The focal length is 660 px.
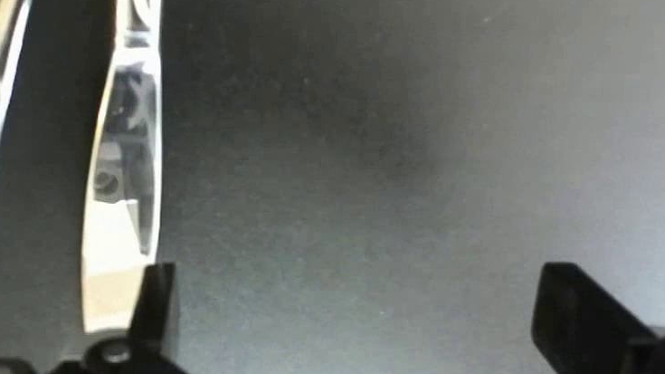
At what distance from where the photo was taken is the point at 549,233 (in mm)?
211

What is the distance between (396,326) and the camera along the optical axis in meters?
0.211

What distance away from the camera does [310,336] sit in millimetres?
203

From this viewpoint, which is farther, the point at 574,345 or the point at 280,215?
the point at 280,215

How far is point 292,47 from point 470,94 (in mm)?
50

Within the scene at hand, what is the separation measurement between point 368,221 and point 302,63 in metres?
0.051

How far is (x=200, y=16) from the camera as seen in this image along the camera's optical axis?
0.151m

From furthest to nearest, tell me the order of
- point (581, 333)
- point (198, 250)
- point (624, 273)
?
point (624, 273) → point (198, 250) → point (581, 333)

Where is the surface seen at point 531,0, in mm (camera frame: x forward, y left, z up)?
(174, -48, 45)

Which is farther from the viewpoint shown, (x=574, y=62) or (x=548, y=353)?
(x=574, y=62)

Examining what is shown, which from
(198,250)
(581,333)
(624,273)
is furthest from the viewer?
(624,273)

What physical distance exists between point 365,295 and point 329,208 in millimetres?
34

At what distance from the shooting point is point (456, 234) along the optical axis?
201 mm

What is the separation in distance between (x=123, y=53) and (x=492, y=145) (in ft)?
0.333

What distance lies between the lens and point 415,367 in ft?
0.729

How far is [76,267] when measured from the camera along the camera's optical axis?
17.0 centimetres

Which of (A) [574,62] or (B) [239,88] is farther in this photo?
(A) [574,62]

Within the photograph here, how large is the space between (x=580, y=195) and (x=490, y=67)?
0.054 m

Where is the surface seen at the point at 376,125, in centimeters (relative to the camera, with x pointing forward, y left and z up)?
(17.7, -1.1, 1.6)

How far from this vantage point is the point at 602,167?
205 millimetres

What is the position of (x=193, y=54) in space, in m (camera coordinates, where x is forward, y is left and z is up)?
(0.154, 0.033, 0.031)

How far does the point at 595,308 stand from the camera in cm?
14.4

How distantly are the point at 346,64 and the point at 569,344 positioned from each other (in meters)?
0.082
